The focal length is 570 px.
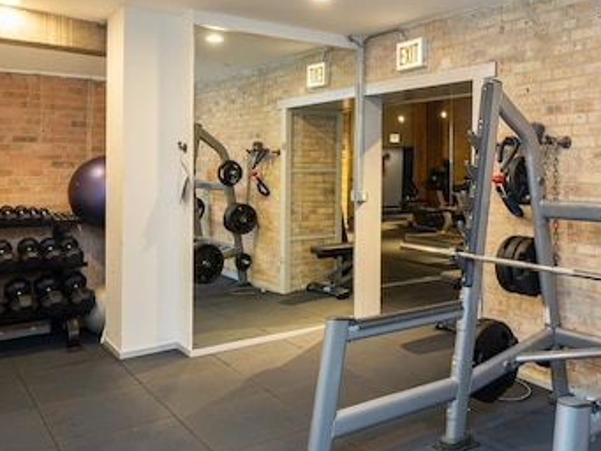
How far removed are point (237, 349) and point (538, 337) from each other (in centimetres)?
227

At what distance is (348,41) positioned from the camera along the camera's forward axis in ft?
15.9

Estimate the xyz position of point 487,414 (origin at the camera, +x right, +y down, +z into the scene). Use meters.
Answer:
(1.05, 1.05, 3.21)

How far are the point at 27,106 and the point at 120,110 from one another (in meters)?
1.89

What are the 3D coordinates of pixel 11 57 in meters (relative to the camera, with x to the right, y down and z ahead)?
(-2.40, -1.43, 4.97)

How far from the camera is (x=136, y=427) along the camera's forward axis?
321cm

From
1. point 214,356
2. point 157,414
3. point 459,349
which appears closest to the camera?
point 459,349

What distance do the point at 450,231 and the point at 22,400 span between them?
197 inches

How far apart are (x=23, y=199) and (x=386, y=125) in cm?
349

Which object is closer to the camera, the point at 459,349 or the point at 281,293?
the point at 459,349

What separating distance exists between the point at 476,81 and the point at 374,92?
1.17 metres

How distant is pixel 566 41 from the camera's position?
10.5 feet

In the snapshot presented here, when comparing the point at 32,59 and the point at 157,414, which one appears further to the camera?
the point at 32,59

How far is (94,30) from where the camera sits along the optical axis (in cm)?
449

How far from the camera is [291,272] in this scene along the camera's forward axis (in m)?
6.22

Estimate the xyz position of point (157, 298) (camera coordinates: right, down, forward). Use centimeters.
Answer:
(-102, 52, 441)

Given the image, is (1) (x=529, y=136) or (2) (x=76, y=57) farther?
(2) (x=76, y=57)

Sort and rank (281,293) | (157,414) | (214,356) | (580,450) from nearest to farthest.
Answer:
1. (580,450)
2. (157,414)
3. (214,356)
4. (281,293)

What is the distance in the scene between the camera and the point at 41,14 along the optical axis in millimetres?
4296

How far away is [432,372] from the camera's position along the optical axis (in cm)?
390

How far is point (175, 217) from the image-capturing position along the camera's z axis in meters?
4.39

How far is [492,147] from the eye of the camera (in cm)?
264

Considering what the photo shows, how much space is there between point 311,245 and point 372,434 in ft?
11.1
